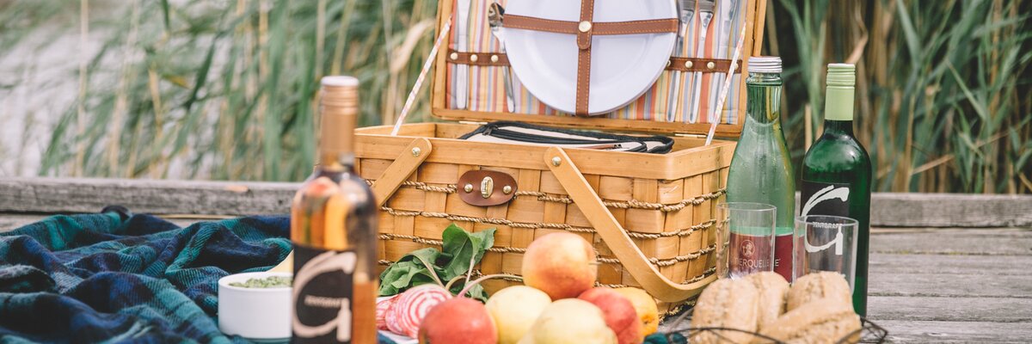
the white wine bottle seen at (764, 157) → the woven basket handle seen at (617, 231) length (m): 0.22
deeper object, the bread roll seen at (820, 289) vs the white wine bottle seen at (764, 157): white wine bottle
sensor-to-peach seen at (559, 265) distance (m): 1.54
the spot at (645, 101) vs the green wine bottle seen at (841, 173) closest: green wine bottle seen at (841, 173)
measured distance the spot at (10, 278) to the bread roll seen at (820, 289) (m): 0.88
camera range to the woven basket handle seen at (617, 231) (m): 1.65
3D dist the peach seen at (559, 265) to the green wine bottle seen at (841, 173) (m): 0.35
